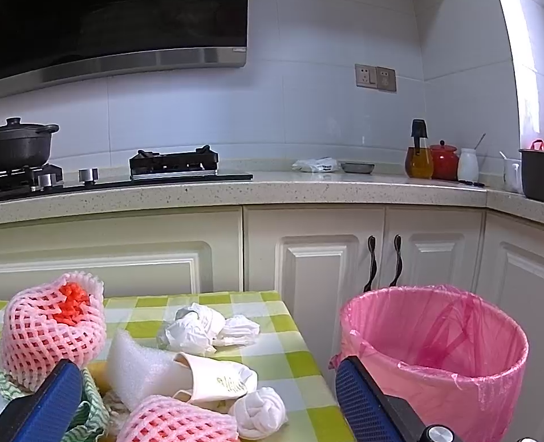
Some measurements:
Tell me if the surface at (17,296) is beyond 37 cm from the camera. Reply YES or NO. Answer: NO.
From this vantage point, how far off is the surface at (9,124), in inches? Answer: Roughly 29.6 in.
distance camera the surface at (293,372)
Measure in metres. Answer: Roughly 0.394 m.
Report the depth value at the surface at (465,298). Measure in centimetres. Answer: Roughly 43.9 cm.
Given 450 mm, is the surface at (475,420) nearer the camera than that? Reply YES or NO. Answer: YES.
